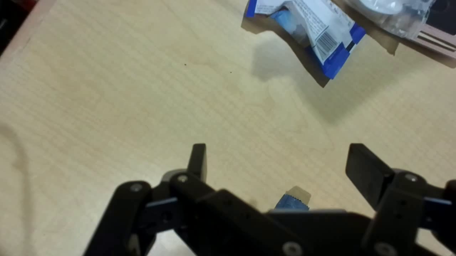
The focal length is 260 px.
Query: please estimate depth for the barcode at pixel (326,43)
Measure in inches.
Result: About 11.0 in
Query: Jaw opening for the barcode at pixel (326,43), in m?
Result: About 0.021 m
